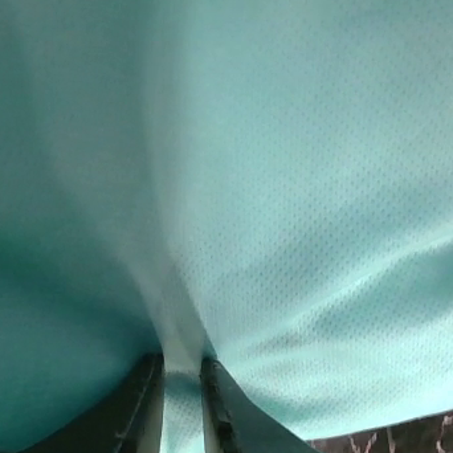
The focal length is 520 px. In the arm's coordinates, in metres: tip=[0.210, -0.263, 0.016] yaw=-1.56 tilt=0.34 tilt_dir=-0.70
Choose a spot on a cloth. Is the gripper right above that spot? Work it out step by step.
Cloth: pixel (33, 182)
Spot straight below the gripper: (178, 367)
Offset right in the picture ≈ -0.032 m
Offset up in the picture ≈ 0.060 m
Picture right, in the arm's axes = (cos(yaw), sin(yaw)) = (cos(-1.56), sin(-1.56)) = (0.011, -1.000)
Picture up, in the arm's axes = (-sin(yaw), cos(yaw)) = (1.000, 0.011)
Move = offset right × picture right + offset up × picture up = -0.032 × (0.011, -1.000) + 0.060 × (1.000, 0.011) = (0.060, 0.033) m
Goal = tip + move = (0.210, -0.263) + (0.060, 0.033) = (0.270, -0.230) m
Length of the move = √(0.060² + 0.033²) = 0.068 m
Lined up (within 0.02 m)? 0.068 ≥ 0.02, so no
